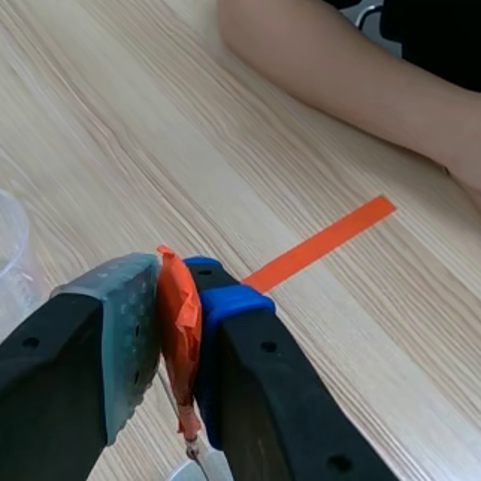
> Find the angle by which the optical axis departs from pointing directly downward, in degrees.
33
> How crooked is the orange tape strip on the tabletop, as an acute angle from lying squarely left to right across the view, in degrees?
35
